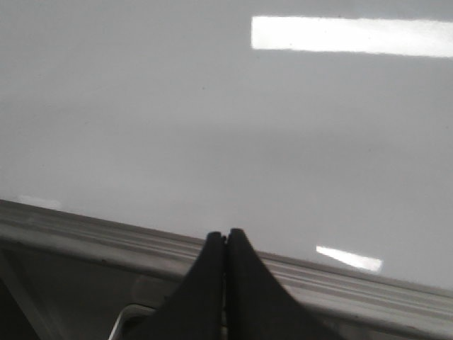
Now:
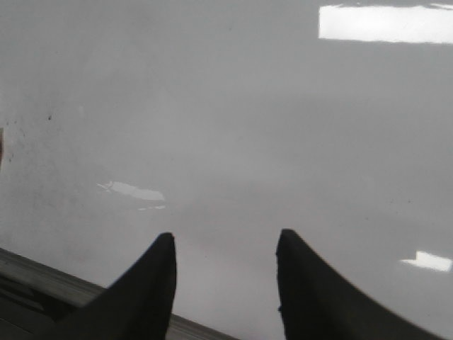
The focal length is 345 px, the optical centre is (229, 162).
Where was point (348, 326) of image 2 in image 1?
on the gripper
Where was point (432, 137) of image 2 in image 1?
out of view
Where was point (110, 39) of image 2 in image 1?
out of view
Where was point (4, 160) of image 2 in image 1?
out of view
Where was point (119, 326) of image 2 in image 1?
on the gripper
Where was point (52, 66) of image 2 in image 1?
out of view
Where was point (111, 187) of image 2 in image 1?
out of view
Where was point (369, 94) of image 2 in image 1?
out of view
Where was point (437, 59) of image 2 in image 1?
out of view
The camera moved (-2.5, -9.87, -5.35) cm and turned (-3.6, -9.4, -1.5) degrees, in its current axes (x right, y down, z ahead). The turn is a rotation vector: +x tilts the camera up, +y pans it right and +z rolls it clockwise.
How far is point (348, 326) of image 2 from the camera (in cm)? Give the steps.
In image 1: it moves with the camera, so can't triangulate
Depth by eye ≈ 6.4 cm
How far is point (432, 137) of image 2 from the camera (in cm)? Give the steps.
In image 1: out of view, so can't triangulate
Depth by eye ≈ 21.1 cm
